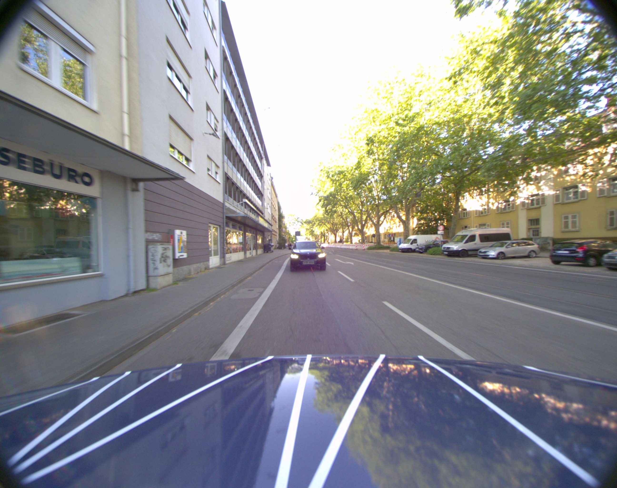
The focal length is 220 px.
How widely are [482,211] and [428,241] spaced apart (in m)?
12.4

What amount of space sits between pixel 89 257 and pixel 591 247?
22461mm

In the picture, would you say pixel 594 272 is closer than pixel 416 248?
Yes

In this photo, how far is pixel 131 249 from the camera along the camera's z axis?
5853mm

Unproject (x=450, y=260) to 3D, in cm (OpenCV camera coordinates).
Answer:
(1121, 108, 1731)

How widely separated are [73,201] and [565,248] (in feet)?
70.4

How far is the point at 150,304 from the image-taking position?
5620 millimetres

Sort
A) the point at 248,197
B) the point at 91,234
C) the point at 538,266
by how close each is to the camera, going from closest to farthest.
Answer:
the point at 91,234 < the point at 538,266 < the point at 248,197

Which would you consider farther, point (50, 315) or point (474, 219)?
point (474, 219)

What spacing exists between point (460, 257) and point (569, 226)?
13810 mm

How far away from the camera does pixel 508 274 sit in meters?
9.37

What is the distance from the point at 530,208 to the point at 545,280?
25971 millimetres

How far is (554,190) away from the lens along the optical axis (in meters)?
23.7

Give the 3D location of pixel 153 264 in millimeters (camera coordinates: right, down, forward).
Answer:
(-4613, 530, 6405)

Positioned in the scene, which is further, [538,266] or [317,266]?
[538,266]

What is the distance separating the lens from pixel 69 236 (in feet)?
18.9

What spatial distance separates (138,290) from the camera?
6035 millimetres

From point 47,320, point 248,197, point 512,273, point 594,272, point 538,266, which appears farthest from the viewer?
point 248,197

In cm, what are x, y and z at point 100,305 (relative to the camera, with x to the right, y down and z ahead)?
(-497, 139, 514)

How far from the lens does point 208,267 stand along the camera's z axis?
11268mm

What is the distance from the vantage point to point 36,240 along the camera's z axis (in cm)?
604

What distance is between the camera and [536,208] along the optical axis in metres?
25.4

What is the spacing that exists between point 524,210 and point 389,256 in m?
20.0
